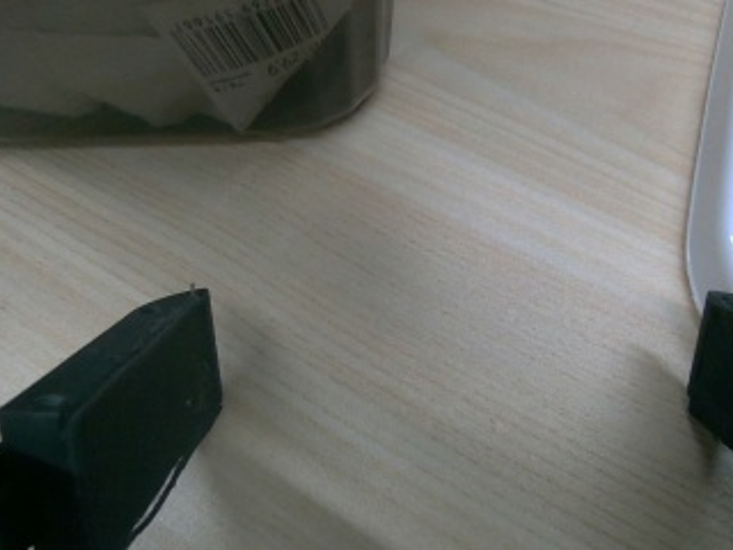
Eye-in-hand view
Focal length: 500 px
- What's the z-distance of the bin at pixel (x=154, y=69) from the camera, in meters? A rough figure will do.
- About 0.10 m.
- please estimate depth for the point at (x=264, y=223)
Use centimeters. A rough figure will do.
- About 12 cm.
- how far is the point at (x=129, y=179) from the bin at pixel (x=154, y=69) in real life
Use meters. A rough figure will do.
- About 0.03 m.
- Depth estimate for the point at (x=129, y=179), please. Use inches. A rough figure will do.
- About 5 in.
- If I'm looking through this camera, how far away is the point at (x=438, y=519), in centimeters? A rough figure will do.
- About 9 cm.
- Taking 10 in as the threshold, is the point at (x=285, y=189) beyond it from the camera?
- No.
